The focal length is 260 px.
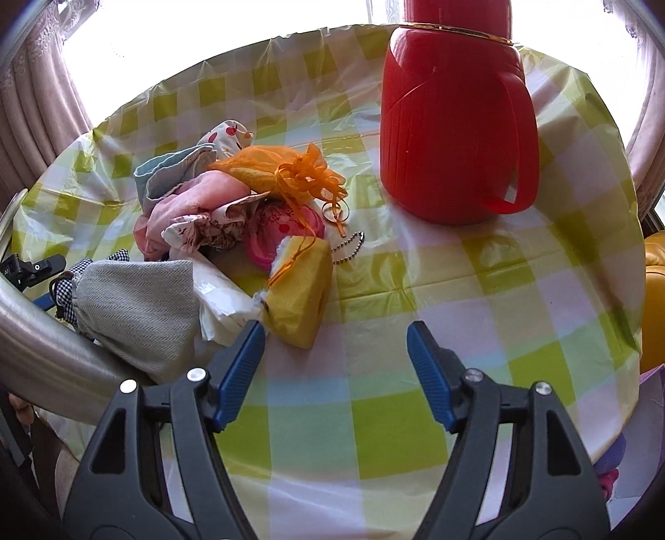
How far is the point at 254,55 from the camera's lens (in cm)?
34.2

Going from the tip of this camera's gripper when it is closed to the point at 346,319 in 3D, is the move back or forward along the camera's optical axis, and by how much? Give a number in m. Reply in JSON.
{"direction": "forward", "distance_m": 0.050}

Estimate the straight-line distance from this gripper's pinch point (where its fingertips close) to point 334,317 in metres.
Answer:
0.053

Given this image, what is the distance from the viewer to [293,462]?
0.122 metres

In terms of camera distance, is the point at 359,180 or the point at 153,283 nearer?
the point at 153,283

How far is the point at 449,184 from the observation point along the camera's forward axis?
0.179 metres

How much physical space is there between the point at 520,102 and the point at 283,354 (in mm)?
232

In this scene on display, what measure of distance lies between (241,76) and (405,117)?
0.383 m

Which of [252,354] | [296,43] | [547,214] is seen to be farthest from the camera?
[296,43]

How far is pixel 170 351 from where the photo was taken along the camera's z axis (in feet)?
0.419

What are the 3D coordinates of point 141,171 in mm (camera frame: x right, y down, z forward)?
(-201, -89, 194)

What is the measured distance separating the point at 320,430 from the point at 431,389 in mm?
92

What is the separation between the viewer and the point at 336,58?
0.348 meters

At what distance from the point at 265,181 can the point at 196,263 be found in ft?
0.272

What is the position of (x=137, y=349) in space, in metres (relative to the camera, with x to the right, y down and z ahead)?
(-0.128, 0.059, 0.120)

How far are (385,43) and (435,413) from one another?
507 mm

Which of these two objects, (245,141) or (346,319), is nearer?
(346,319)

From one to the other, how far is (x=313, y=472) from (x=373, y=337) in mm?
102

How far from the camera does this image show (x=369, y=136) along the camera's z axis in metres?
0.332

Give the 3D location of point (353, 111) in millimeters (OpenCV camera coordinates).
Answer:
(27, -239, 365)

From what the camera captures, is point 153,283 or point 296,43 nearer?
point 153,283

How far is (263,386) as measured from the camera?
0.510 ft

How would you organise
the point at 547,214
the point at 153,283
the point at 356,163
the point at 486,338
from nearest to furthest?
the point at 153,283, the point at 486,338, the point at 547,214, the point at 356,163

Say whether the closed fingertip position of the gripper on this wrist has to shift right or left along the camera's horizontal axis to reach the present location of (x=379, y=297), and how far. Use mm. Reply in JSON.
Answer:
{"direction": "right", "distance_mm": 30}

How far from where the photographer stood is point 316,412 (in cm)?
14.2

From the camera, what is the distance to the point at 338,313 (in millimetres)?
183

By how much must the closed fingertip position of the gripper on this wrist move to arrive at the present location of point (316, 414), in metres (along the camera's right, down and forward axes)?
(-0.014, 0.063, 0.012)
